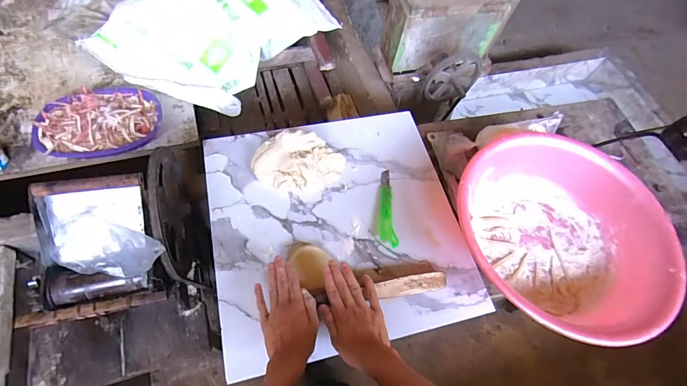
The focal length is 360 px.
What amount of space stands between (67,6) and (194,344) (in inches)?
45.83

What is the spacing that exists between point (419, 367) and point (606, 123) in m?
1.065

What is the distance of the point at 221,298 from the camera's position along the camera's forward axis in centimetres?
64.5

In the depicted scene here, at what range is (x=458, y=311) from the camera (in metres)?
0.681

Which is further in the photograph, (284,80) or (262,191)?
(284,80)

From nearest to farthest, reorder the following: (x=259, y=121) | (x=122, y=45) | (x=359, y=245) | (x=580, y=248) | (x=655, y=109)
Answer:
(x=359, y=245), (x=580, y=248), (x=122, y=45), (x=259, y=121), (x=655, y=109)

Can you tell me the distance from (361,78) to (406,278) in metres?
0.822

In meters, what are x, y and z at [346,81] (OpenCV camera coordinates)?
(0.012, -0.427, 1.379)

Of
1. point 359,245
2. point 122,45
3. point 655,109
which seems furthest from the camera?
point 655,109

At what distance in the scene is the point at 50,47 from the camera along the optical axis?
3.773 feet

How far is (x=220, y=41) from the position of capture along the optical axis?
1.089 m

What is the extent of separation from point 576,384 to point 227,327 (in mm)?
1584

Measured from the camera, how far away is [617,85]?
226.4 centimetres

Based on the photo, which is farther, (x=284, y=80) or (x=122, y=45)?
(x=284, y=80)

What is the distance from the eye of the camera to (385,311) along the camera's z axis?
0.675 meters

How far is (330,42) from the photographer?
142.6cm

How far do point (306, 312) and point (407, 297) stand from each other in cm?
20.5

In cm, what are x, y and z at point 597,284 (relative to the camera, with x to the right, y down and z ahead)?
(52.6, 19.0, 74.6)

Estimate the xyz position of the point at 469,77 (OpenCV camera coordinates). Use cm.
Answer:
(43.2, -39.6, 123.5)

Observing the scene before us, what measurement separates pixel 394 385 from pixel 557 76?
92.58 inches

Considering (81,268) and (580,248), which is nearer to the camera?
(81,268)

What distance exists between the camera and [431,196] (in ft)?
2.611

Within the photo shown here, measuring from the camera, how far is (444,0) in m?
1.054
